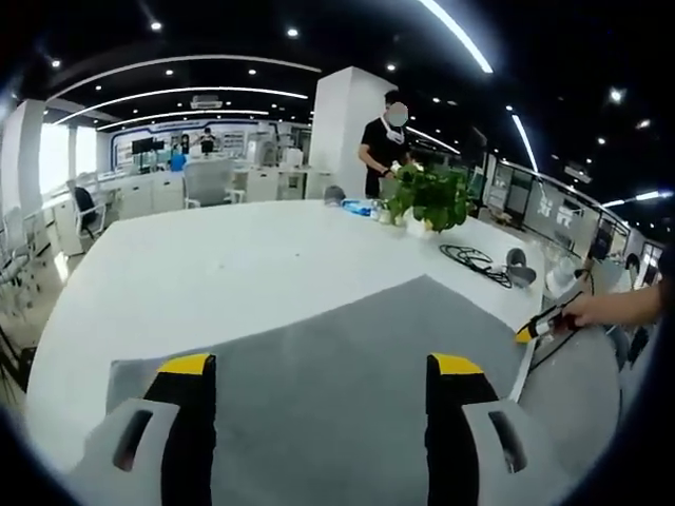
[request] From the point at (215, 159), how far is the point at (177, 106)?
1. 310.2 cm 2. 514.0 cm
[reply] 2.
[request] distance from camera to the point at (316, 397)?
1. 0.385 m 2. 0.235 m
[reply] 2.
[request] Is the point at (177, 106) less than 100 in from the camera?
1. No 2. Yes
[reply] 1.
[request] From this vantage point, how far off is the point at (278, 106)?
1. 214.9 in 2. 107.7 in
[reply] 1.
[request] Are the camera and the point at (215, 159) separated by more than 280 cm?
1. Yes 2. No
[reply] 2.
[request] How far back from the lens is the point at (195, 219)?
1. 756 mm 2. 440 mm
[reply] 1.
